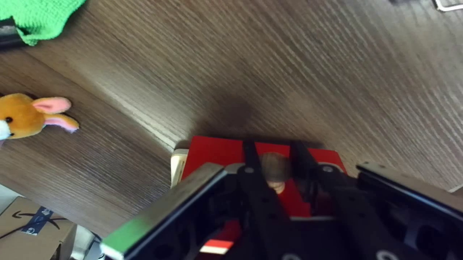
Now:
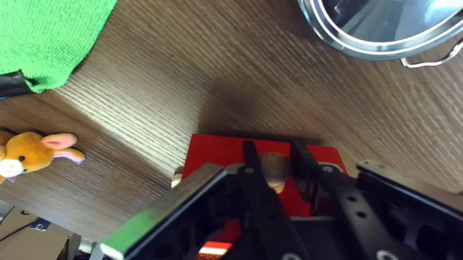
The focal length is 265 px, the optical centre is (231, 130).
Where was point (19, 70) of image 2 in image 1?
[11, 16]
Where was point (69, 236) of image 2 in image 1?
[61, 241]
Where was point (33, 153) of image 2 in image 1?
[22, 115]
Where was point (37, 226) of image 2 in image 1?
[29, 230]
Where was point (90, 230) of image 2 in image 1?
[82, 215]
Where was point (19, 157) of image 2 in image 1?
[6, 118]
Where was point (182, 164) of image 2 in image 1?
[185, 137]
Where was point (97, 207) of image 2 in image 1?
[90, 188]
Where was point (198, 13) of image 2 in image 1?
out of view
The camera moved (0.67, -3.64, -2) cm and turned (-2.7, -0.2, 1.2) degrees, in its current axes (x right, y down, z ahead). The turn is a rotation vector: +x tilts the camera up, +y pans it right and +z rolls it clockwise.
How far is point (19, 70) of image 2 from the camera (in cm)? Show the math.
In image 1: (11, 16)
Lens distortion: small
Corrected for the turn = (11, 16) rotated by (2.7, 0.2, -1.2) degrees = (5, 6)
Disparity in y = 6 - 70 = -64 px
Pixels from centre = 6 - 130 = -124 px
Depth = (focal length × move down - pixels from centre × move ahead) / disparity = (265 × (-3.64) - (-124) × (-2)) / (-64) = (-964.6 - 248) / (-64) = -1212.6 / (-64) = 18.9 cm
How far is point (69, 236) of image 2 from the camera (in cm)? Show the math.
In image 1: (61, 241)
Lens distortion: small
Corrected for the turn = (61, 241) rotated by (2.7, 0.2, -1.2) degrees = (68, 230)
Disparity in y = 230 - 236 = -6 px, too small to triangulate
Estimated depth ≈ 120.9 cm
